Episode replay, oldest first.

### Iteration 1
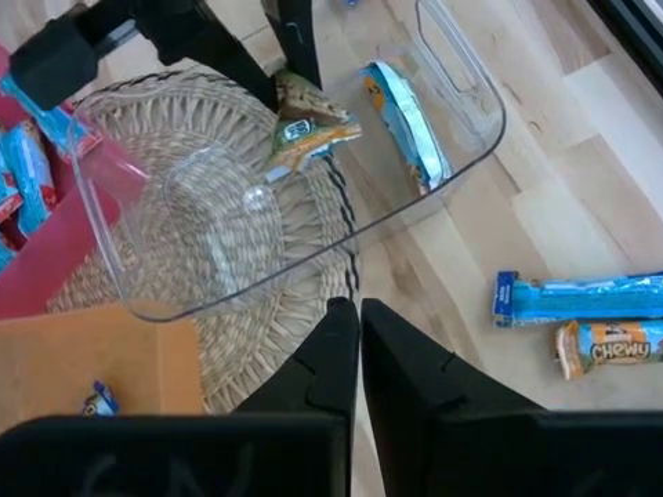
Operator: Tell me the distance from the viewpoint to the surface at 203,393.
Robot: 35.8 cm
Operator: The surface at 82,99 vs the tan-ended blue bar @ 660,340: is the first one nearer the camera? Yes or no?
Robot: no

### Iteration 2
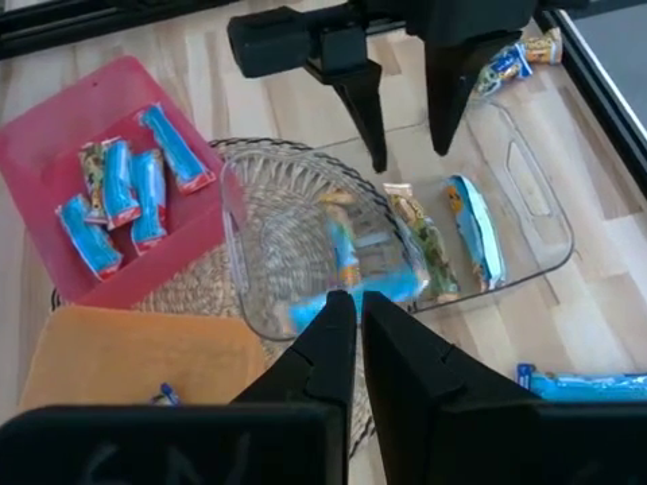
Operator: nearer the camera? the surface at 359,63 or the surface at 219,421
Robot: the surface at 219,421

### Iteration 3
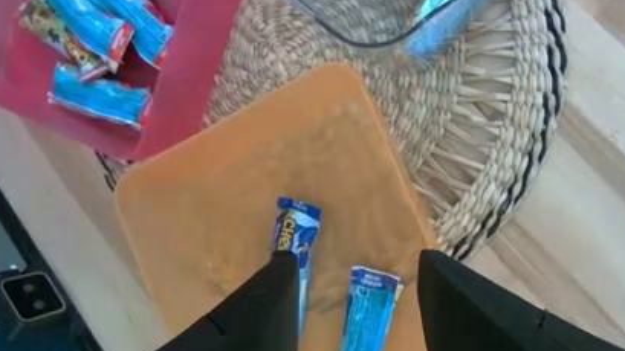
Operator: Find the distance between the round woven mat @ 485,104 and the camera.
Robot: 32.6 cm
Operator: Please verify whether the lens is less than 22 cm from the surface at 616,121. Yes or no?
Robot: no
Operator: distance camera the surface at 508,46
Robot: 32.1 cm

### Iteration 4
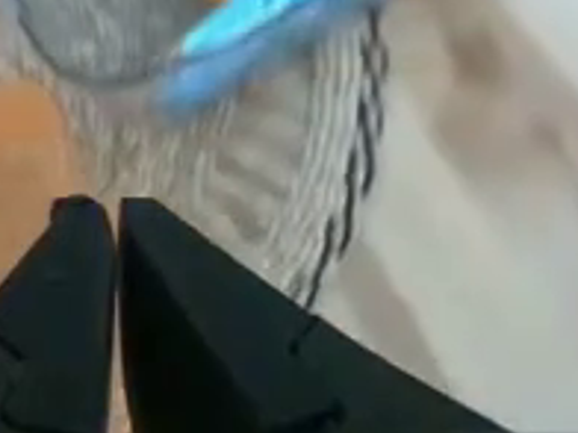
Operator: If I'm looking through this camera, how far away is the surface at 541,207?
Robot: 41.6 cm
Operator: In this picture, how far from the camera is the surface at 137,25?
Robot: 42.2 cm
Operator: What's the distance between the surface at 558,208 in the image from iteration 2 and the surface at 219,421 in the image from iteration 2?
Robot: 47.6 cm
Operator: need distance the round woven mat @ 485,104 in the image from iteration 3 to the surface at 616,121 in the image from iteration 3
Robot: 7.8 cm
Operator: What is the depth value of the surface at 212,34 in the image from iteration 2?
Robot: 59.8 cm
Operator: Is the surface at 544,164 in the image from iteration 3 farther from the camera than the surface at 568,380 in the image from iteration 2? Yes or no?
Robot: no
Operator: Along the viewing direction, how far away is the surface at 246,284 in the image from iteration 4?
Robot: 8.6 cm
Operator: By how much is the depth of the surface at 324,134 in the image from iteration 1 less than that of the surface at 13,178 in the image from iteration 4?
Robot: 22.2 cm
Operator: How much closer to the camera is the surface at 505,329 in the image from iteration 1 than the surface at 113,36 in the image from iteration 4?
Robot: 9.0 cm
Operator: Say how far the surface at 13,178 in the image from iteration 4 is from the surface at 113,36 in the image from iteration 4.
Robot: 7.8 cm
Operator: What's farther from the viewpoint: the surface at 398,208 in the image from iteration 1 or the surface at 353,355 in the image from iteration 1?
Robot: the surface at 398,208 in the image from iteration 1
